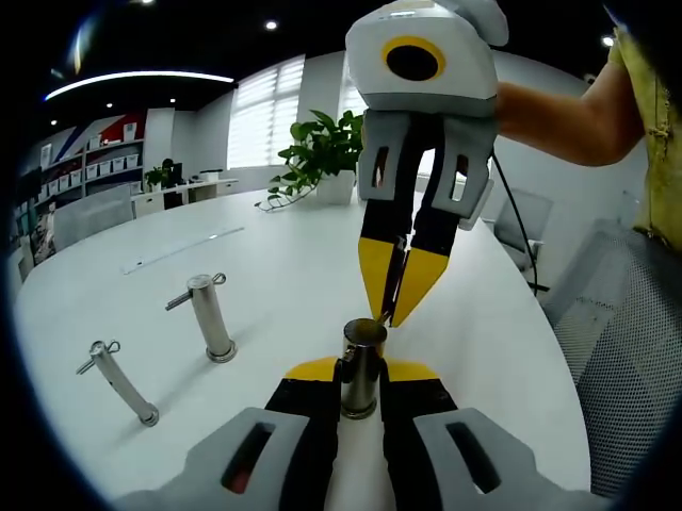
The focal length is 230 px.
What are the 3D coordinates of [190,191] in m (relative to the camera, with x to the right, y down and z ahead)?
(-2.681, -1.094, 2.752)

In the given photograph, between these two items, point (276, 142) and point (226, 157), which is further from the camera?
point (226, 157)

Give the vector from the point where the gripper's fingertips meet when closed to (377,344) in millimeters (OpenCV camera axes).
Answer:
(5, -22, -25)

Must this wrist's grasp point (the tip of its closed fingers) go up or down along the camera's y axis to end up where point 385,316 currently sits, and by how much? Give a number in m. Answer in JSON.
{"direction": "up", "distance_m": 0.026}

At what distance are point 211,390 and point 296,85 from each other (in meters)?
3.52

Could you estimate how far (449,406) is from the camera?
0.206 ft

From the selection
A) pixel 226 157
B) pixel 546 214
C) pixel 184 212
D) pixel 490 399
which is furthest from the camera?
pixel 226 157

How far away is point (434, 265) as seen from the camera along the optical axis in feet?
0.35

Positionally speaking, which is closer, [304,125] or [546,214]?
[304,125]

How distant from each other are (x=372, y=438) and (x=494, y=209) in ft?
7.71

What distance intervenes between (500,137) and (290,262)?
2334 millimetres

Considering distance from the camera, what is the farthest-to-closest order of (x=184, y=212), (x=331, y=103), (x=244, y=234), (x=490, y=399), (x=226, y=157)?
(x=226, y=157) > (x=331, y=103) > (x=184, y=212) > (x=244, y=234) > (x=490, y=399)

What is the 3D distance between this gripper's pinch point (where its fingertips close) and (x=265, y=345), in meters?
0.09

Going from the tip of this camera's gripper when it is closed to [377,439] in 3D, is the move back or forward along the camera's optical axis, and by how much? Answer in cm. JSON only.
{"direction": "back", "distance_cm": 1.8}

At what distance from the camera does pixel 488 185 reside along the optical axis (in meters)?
0.10

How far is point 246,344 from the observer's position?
0.16 m

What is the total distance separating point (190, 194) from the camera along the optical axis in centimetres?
277.5

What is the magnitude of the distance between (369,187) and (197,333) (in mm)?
185

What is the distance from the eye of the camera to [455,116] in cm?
10.0

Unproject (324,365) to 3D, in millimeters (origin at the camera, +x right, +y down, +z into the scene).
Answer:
(-15, 49, 94)

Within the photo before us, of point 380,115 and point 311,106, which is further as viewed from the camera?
point 311,106

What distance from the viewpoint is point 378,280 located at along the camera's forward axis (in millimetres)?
121

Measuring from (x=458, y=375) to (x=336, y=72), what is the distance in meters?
3.11

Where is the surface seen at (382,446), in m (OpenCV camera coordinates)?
(0.014, 0.104, 0.093)

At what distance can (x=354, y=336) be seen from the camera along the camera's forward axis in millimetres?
94

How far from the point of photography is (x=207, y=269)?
26.2cm

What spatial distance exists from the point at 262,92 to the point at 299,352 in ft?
13.21
